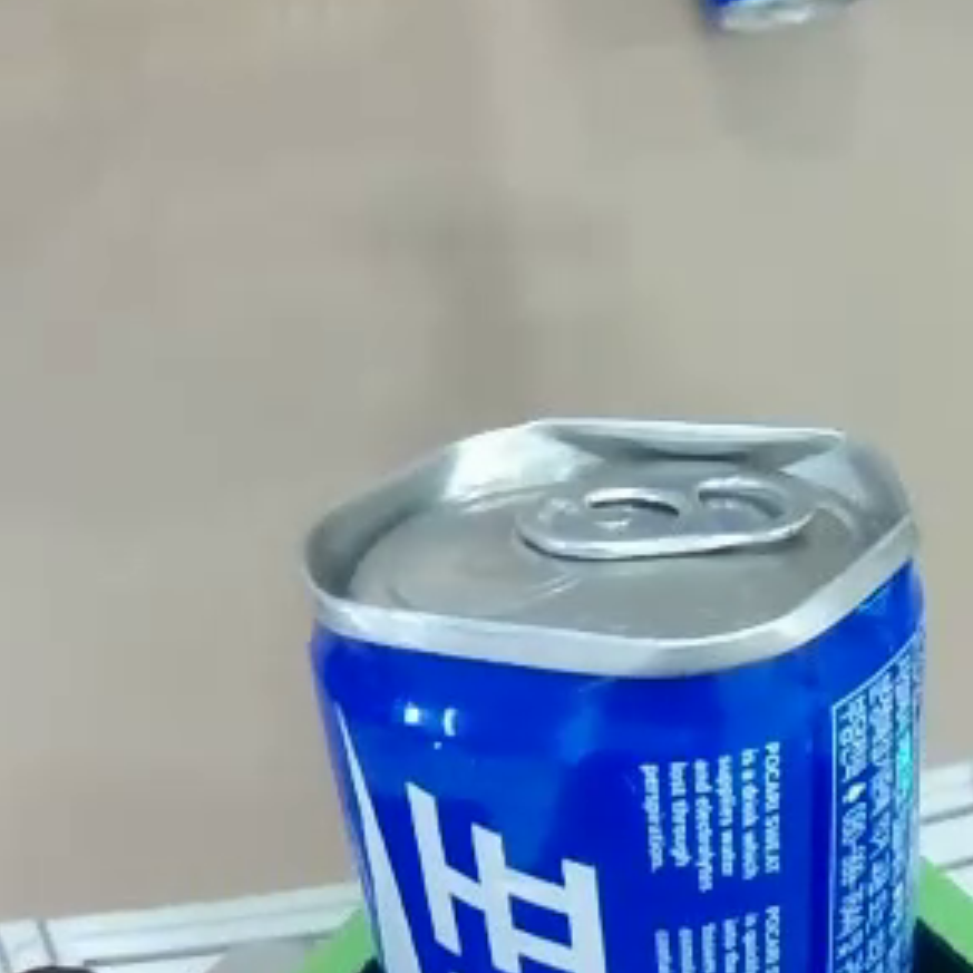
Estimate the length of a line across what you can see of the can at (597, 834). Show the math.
True size ≈ 4.8 cm
Edges: (352, 850), (913, 814)
Size in the image = √((913 − 352)² + (850 − 814)²) = 562 px
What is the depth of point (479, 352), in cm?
39.6
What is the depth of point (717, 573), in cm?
9.0
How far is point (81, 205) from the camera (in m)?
0.375
